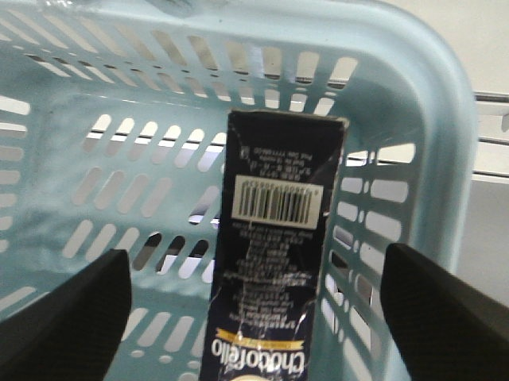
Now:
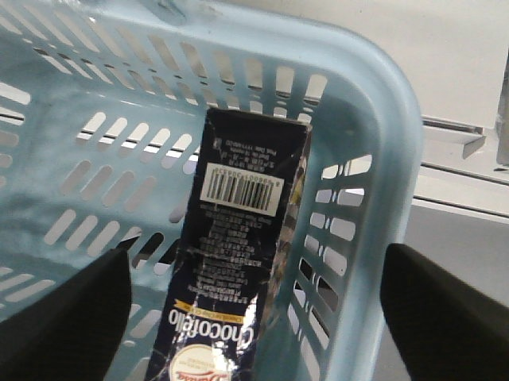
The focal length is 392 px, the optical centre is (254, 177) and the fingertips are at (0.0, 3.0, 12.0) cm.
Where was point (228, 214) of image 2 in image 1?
[265, 231]
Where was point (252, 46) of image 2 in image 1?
[269, 33]
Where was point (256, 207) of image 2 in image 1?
[295, 221]
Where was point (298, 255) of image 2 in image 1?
[328, 249]
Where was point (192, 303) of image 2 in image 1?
[235, 333]
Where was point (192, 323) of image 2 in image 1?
[239, 354]
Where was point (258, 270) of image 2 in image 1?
[303, 289]
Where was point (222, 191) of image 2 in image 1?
[255, 207]
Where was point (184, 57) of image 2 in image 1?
[192, 51]
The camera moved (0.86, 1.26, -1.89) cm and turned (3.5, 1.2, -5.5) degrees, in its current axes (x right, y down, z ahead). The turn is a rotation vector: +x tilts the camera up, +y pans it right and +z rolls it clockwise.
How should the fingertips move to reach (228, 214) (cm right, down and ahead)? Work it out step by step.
Same point in image 1: (265, 231)
Lens distortion: small
Corrected for the turn = (265, 231) rotated by (-3.5, -1.2, 5.5) degrees = (250, 256)
Parallax in y = 256 - 214 = 42 px
Pixels from centre = 256 - 177 = 79 px
Depth = (focal length * move down - pixels from centre * move ahead) / parallax = (392 * 1.26 - 79 * (-1.89)) / 42 = (493.92 - (-149.31)) / 42 = 643.23 / 42 = 15.3 cm
Right of the camera = (x - centre x) * depth / focal length = (228 - 254) * 15.3 / 392 = -1.0 cm
Down from the camera = (y - centre y) * depth / focal length = (214 - 177) * 15.3 / 392 = 1.4 cm
Offset = (right, down, depth) - fingertips = (-1.0, 1.4, 15.3) - (0.0, 3.0, 12.0) = (-1.0, -1.6, 3.3) cm
Between the fingers? no
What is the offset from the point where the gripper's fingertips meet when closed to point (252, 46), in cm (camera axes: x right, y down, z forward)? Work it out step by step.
Same point in image 1: (269, 33)
Lens distortion: small
Corrected for the turn = (269, 33) rotated by (-3.5, -1.2, 5.5) degrees = (273, 61)
Parallax in x = 273 - 252 = 21 px
Pixels from centre = 273 - 254 = 19 px
Depth = (focal length * move right - pixels from centre * move ahead) / parallax = (392 * 0.86 - 19 * (-1.89)) / 21 = (337.12 - (-35.91)) / 21 = 373.03 / 21 = 17.8 cm
Right of the camera = (x - centre x) * depth / focal length = (252 - 254) * 17.8 / 392 = -0.1 cm
Down from the camera = (y - centre y) * depth / focal length = (46 - 177) * 17.8 / 392 = -5.9 cm
Offset = (right, down, depth) - fingertips = (-0.1, -5.9, 17.8) - (0.0, 3.0, 12.0) = (-0.1, -8.9, 5.8) cm
Between the fingers? no
